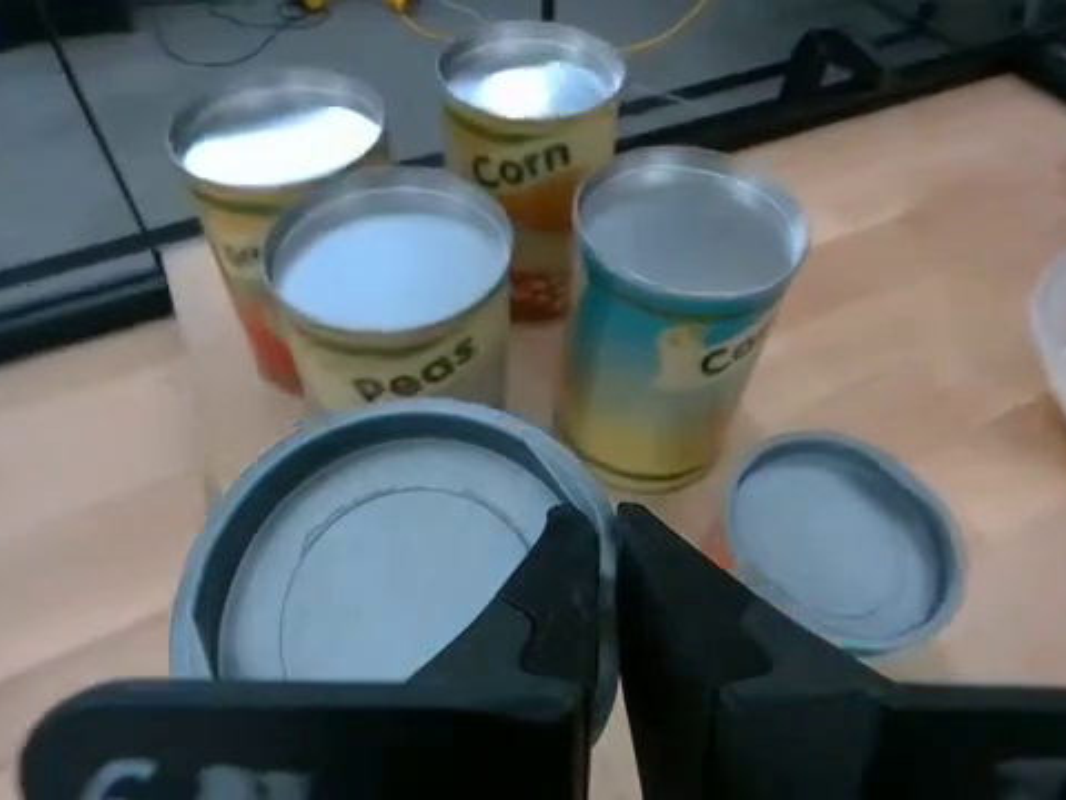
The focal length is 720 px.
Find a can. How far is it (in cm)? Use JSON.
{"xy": [694, 234], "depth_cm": 21.1}
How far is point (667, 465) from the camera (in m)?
0.261
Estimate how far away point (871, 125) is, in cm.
53.4
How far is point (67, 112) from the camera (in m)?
2.031
